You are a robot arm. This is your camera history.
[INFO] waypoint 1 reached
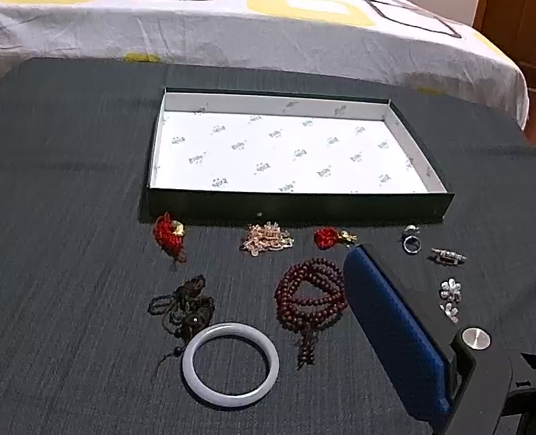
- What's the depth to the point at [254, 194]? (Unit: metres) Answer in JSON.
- {"estimate_m": 0.39}
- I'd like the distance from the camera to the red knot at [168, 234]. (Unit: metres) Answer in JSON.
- {"estimate_m": 0.37}
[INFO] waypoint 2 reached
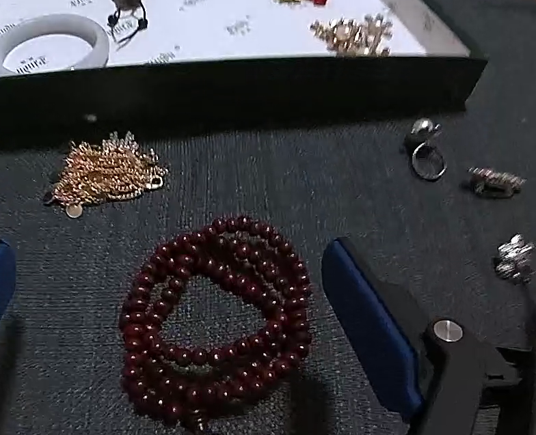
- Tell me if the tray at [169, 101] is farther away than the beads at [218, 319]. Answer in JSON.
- {"estimate": true}
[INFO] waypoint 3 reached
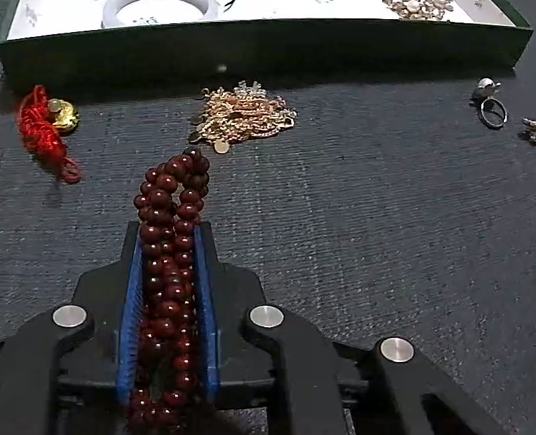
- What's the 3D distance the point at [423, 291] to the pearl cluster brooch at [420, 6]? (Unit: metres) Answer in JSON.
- {"estimate_m": 0.20}
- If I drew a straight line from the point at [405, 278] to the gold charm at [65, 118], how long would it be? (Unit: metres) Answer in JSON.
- {"estimate_m": 0.16}
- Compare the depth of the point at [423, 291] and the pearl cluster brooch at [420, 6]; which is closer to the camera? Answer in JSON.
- {"estimate": "point at [423, 291]"}
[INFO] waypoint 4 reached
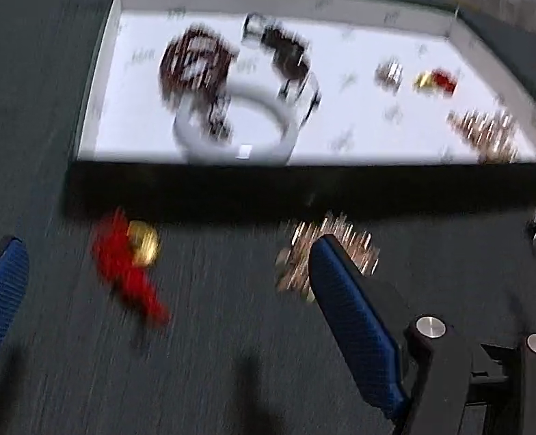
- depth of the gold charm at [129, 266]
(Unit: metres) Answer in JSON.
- {"estimate_m": 0.16}
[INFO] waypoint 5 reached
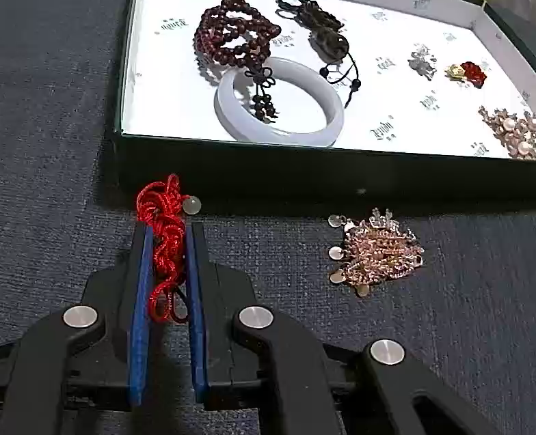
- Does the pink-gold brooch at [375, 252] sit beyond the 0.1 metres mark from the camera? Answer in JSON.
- {"estimate": true}
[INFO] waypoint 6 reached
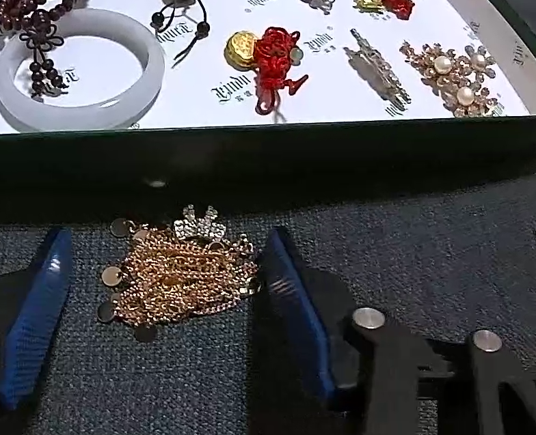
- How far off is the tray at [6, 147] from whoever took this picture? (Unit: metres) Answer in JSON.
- {"estimate_m": 0.09}
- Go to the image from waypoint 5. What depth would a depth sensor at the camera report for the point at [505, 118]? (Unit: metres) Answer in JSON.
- {"estimate_m": 0.26}
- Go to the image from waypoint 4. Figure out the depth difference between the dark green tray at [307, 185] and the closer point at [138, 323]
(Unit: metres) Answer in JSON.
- {"estimate_m": 0.03}
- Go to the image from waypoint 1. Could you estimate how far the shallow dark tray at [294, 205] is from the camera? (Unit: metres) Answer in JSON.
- {"estimate_m": 0.41}
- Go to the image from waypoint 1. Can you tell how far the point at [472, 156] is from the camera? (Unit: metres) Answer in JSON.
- {"estimate_m": 0.57}
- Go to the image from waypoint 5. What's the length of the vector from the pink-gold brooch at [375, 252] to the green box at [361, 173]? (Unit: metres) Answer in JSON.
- {"estimate_m": 0.03}
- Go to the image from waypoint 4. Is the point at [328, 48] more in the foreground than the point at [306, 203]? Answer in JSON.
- {"estimate": false}
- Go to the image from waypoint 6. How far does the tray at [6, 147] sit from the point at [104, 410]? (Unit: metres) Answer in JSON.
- {"estimate_m": 0.08}
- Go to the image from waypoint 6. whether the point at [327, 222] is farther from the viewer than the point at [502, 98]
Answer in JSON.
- {"estimate": false}
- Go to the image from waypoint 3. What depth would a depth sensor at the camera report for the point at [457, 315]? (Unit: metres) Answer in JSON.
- {"estimate_m": 0.16}
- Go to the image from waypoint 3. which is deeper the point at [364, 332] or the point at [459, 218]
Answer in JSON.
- {"estimate": "point at [459, 218]"}
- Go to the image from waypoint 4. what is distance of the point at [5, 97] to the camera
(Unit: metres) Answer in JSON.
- {"estimate_m": 0.21}
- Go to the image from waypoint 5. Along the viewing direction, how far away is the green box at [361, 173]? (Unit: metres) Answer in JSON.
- {"estimate_m": 0.18}
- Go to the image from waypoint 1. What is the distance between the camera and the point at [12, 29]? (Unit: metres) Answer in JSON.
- {"estimate_m": 0.66}
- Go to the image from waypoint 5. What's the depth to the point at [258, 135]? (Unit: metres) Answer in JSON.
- {"estimate_m": 0.20}
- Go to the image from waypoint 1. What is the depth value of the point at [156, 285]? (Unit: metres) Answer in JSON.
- {"estimate_m": 0.34}
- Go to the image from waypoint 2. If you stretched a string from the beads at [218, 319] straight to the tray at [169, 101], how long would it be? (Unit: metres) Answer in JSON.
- {"estimate_m": 0.09}
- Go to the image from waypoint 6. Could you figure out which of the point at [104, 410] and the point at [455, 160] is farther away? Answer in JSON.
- {"estimate": "point at [455, 160]"}
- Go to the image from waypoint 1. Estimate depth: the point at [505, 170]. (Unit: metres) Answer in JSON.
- {"estimate_m": 0.56}
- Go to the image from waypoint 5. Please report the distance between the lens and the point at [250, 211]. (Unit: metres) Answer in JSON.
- {"estimate_m": 0.18}
